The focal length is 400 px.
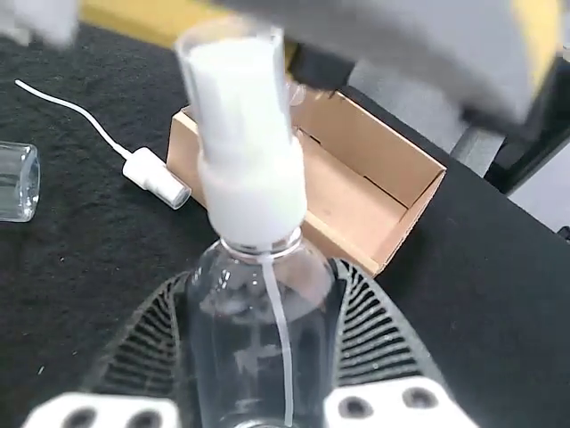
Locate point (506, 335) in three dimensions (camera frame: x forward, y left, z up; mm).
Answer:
(283, -158, -88)

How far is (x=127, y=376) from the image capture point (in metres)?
0.086

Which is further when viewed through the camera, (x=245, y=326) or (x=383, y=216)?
(x=383, y=216)

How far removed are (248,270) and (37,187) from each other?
0.598 ft

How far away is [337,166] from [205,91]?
282 millimetres

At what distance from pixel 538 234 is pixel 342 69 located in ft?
1.214

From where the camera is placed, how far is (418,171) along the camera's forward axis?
317 millimetres

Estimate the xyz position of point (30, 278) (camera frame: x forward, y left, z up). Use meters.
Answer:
(0.202, 0.124, -0.035)

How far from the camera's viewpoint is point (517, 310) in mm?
303

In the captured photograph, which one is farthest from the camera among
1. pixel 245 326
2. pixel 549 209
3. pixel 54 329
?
pixel 549 209

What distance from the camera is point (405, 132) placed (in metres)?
0.418

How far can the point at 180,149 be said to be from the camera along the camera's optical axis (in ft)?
0.826

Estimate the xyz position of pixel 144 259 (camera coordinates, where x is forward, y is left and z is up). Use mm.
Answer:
(229, 76, -29)

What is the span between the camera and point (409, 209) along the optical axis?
1.097 feet

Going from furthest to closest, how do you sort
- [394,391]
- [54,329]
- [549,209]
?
[549,209], [54,329], [394,391]

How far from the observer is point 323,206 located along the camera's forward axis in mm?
308

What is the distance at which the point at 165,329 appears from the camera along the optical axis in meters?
0.100

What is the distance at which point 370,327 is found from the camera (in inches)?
3.79

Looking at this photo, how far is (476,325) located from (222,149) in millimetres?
266

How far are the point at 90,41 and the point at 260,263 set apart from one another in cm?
33.1

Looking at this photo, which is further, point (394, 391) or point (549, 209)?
point (549, 209)

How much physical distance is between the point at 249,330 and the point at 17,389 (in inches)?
5.25

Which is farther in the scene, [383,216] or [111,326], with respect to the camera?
[383,216]
